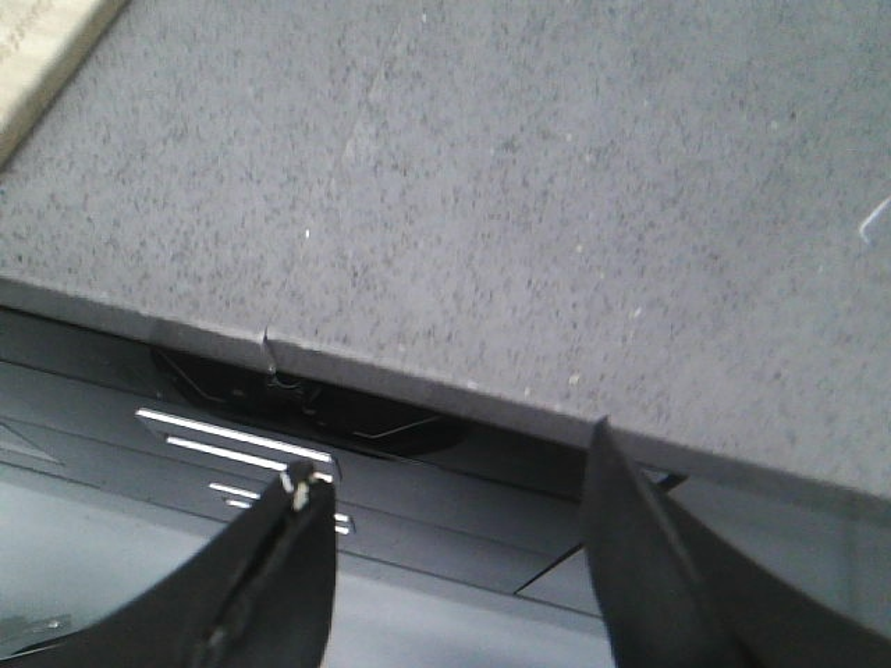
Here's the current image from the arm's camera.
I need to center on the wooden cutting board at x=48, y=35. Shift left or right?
left
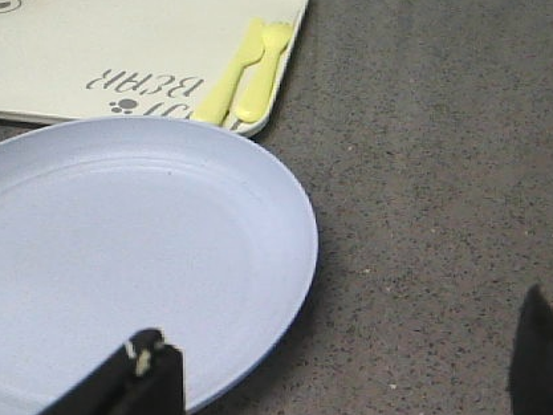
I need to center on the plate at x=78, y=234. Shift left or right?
left
